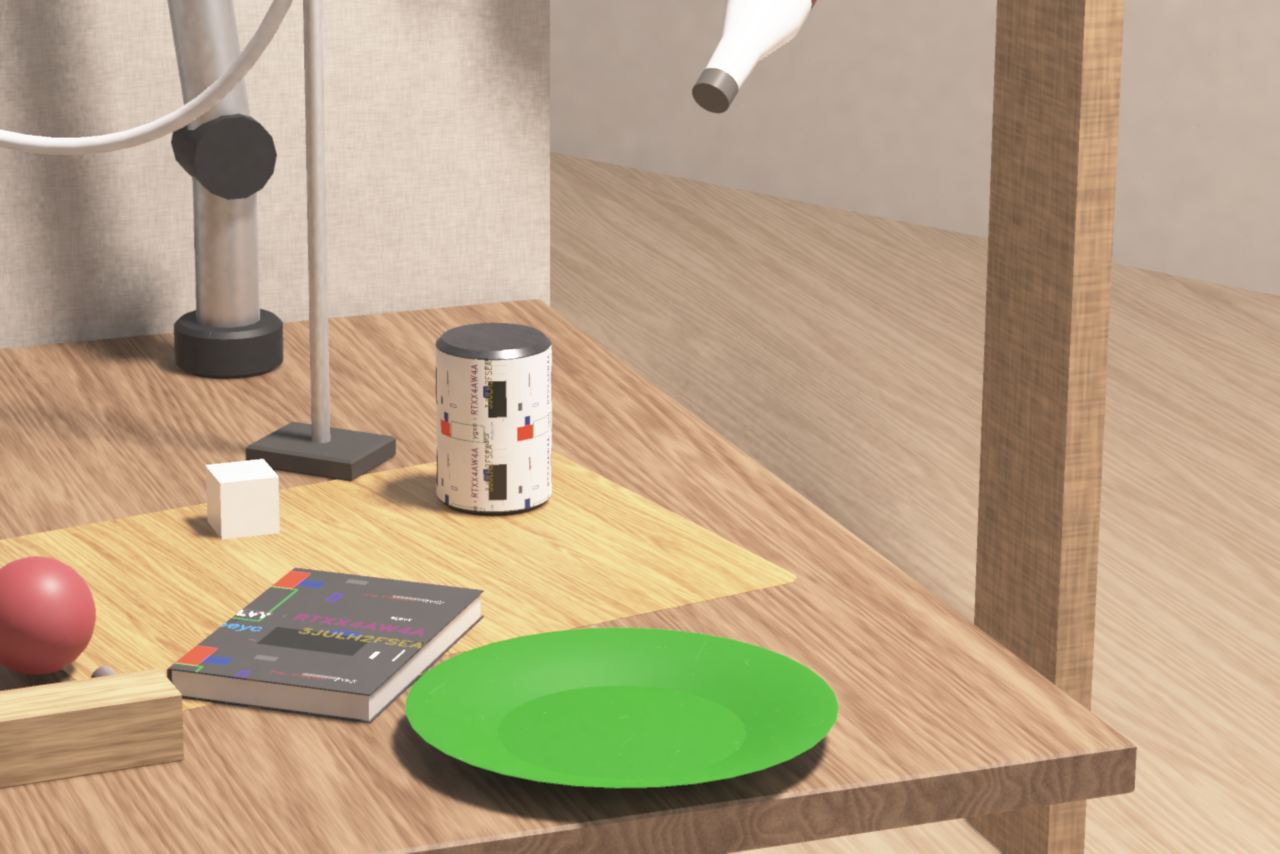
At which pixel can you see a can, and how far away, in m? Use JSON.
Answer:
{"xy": [493, 419], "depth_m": 2.327}

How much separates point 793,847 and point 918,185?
268.1cm

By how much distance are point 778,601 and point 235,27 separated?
65.8 centimetres

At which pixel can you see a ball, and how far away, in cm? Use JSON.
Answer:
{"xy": [43, 615], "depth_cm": 204.2}

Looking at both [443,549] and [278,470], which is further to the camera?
[278,470]

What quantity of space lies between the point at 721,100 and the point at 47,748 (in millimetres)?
937

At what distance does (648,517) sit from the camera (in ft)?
7.714

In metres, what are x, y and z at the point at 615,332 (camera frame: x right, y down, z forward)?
(-0.038, -0.147, 5.705)

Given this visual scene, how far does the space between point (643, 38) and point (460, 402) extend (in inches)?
173.33

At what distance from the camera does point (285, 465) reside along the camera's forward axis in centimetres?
243.2

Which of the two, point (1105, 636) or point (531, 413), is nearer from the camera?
point (531, 413)

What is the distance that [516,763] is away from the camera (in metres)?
1.940

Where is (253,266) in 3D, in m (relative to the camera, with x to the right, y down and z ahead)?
(-0.277, -0.115, 2.641)

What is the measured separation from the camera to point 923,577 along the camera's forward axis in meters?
4.636

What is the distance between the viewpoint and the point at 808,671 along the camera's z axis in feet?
6.686

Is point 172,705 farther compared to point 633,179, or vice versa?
point 633,179

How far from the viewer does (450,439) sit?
2343 millimetres

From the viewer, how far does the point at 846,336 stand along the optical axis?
569.3 centimetres

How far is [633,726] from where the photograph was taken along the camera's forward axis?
6.567 feet
